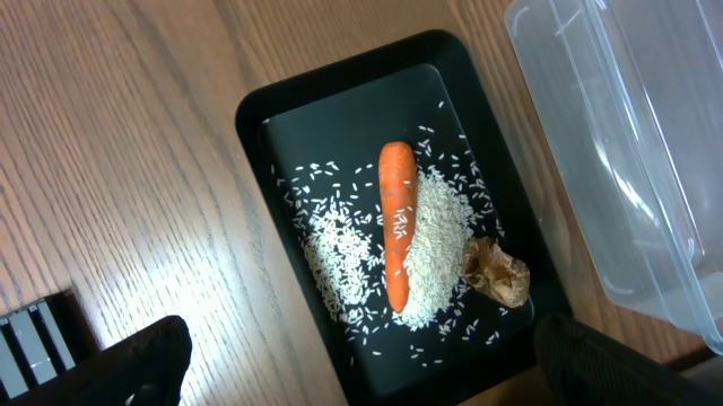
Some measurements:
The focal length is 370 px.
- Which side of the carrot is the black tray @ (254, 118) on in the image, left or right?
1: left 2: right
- 1
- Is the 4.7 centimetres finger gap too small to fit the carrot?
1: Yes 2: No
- 2
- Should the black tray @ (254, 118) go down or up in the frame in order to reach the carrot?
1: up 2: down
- 2
